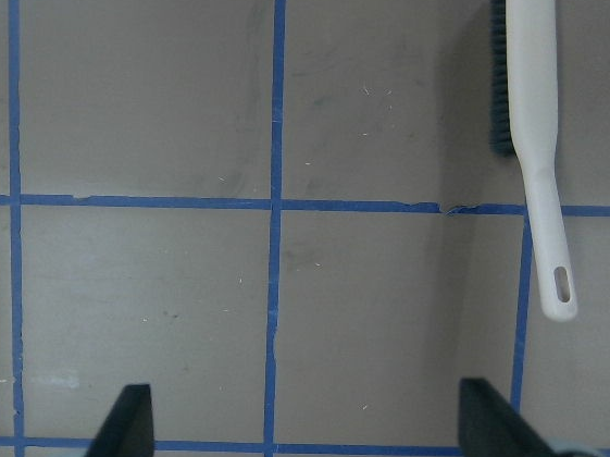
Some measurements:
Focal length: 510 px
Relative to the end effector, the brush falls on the right.
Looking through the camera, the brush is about 16 inches away.
